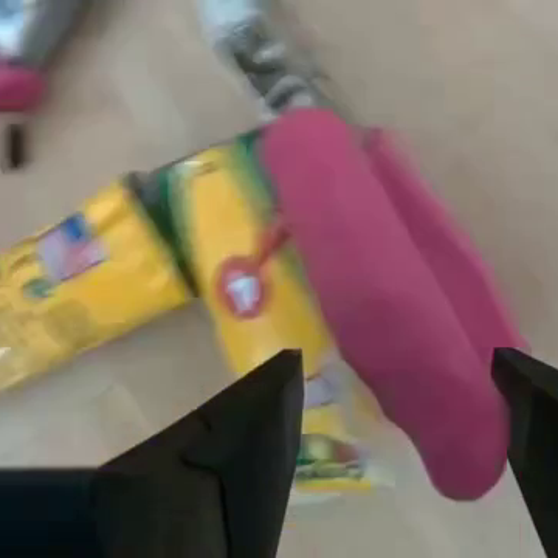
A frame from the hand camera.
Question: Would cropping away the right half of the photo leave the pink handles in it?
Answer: No

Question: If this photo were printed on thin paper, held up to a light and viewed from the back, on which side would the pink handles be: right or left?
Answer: Left

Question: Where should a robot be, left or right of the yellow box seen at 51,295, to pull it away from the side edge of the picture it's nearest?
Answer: Right

